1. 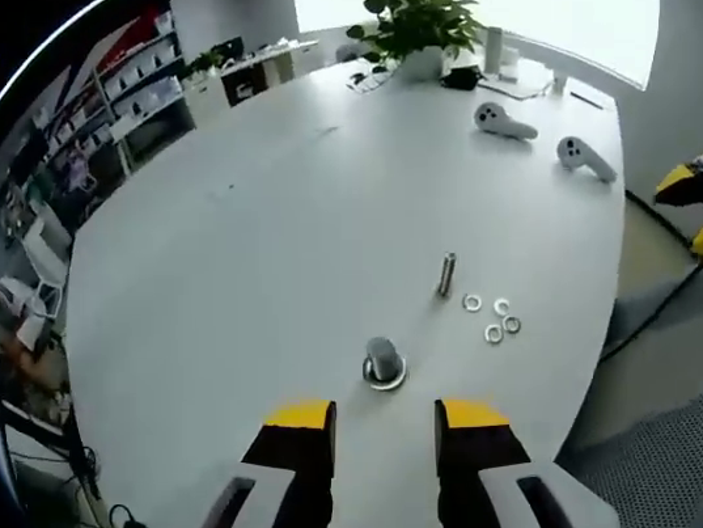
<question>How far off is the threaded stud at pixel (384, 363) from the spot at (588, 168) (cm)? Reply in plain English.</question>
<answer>The distance of the spot at (588, 168) from the threaded stud at pixel (384, 363) is about 56.1 centimeters.</answer>
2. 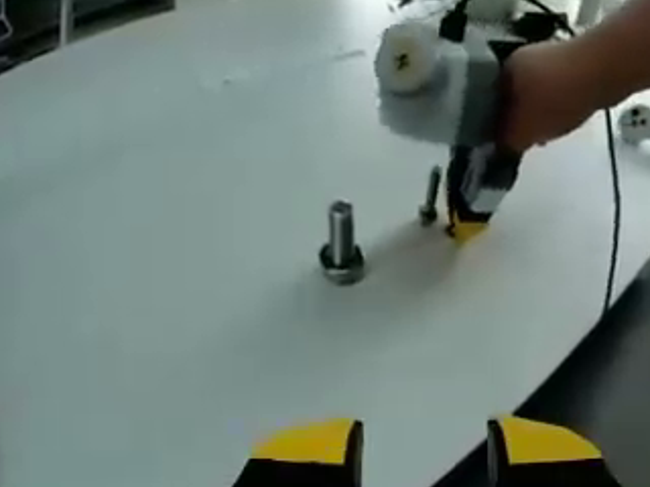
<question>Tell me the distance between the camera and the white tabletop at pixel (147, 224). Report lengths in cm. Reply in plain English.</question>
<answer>The range from the camera to the white tabletop at pixel (147, 224) is 42.0 centimeters.</answer>
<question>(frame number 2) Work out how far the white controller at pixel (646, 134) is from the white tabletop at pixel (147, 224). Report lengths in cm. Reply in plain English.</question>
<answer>The white controller at pixel (646, 134) and the white tabletop at pixel (147, 224) are 67.4 centimeters apart.</answer>
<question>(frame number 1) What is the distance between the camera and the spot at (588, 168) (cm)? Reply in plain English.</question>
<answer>The spot at (588, 168) appears at a camera distance of 38.6 centimeters.</answer>
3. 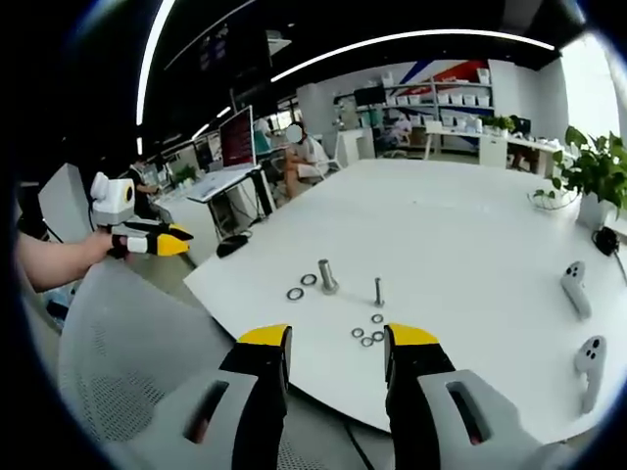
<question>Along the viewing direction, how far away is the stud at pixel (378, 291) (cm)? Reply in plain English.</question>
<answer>The distance from the camera to the stud at pixel (378, 291) is 31.2 centimeters.</answer>
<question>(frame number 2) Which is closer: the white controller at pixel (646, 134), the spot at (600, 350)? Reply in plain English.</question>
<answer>Between the spot at (600, 350) and the white controller at pixel (646, 134), the nearer to the camera turns out to be the spot at (600, 350).</answer>
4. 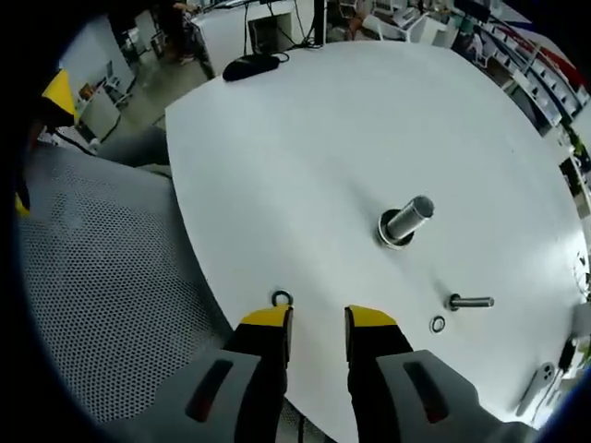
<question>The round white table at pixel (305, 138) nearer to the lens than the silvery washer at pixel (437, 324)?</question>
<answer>no</answer>
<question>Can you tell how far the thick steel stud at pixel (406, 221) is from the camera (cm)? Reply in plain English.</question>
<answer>Along the camera's viewing axis, the thick steel stud at pixel (406, 221) is 13.4 centimeters out.</answer>
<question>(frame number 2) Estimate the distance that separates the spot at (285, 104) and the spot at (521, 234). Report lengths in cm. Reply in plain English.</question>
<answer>Going straight from the spot at (285, 104) to the spot at (521, 234) covers 36.7 centimeters.</answer>
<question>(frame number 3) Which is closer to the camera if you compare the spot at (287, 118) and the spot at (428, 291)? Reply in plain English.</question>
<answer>The nearer to the camera, of the spot at (287, 118) and the spot at (428, 291), is the spot at (428, 291).</answer>
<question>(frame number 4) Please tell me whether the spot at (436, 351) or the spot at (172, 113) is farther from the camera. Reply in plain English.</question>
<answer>Comparing the spot at (436, 351) with the spot at (172, 113), the object at greater depth is the spot at (172, 113).</answer>
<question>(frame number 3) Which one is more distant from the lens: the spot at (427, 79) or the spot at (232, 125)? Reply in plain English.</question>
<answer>Between the spot at (427, 79) and the spot at (232, 125), the one lying at greater depth is the spot at (427, 79).</answer>
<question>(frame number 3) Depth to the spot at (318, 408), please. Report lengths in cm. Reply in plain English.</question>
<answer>Measured from the camera, the spot at (318, 408) is 19.7 centimeters away.</answer>
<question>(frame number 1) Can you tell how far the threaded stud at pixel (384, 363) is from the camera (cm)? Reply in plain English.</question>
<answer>From the lens, the threaded stud at pixel (384, 363) is about 20.3 centimeters away.</answer>
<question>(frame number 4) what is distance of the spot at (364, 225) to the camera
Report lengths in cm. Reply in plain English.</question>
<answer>Looking through the camera, the spot at (364, 225) is about 18.6 centimeters away.</answer>
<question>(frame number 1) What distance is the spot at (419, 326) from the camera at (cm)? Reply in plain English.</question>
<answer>The z-distance from the camera to the spot at (419, 326) is 25.9 centimeters.</answer>
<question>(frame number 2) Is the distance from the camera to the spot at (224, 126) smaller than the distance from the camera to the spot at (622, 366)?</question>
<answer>no</answer>
